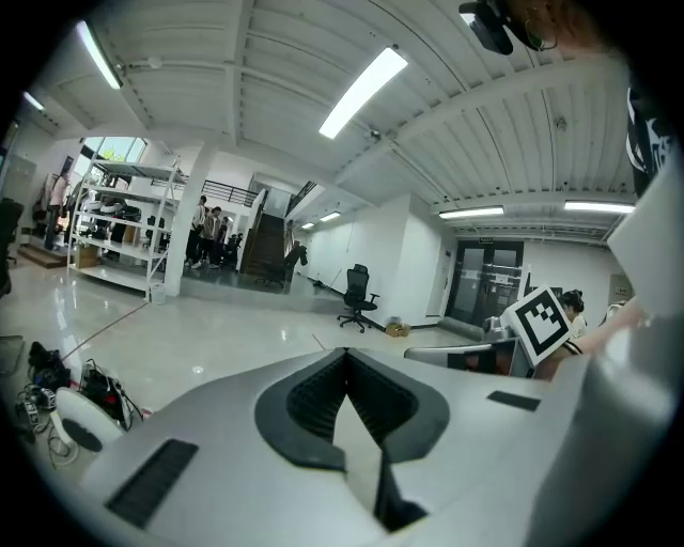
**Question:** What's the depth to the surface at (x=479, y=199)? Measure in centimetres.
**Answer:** About 224 centimetres

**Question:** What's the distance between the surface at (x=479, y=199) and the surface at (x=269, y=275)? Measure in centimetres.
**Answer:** About 459 centimetres

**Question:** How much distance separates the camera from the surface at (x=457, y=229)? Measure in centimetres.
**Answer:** About 381 centimetres

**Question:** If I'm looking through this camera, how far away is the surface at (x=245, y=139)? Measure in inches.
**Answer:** About 81 inches

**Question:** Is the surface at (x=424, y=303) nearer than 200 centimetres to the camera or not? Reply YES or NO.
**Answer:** NO

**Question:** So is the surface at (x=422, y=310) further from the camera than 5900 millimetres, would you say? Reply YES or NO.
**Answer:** NO

